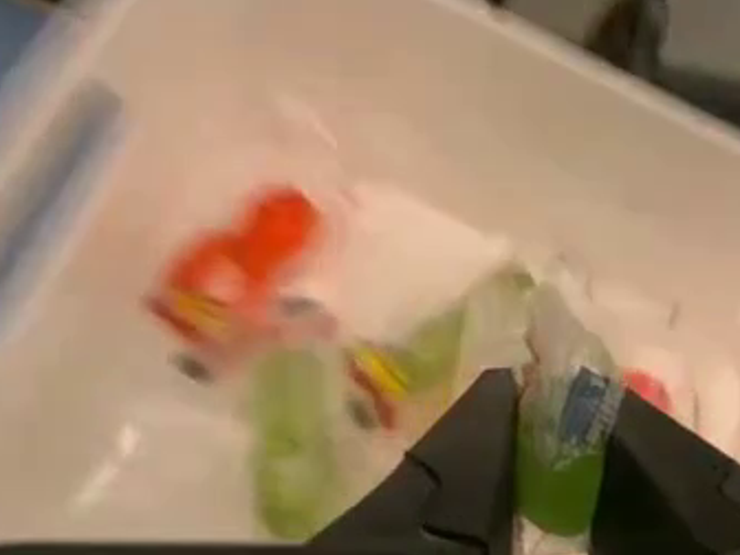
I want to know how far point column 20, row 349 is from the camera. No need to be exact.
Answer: I'd estimate 0.15 m.
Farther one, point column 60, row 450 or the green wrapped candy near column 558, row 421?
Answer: Point column 60, row 450 is further.
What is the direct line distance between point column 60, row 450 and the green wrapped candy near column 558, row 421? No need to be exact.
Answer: I get 0.13 m.
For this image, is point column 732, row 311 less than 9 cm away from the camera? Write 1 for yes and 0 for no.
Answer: 0
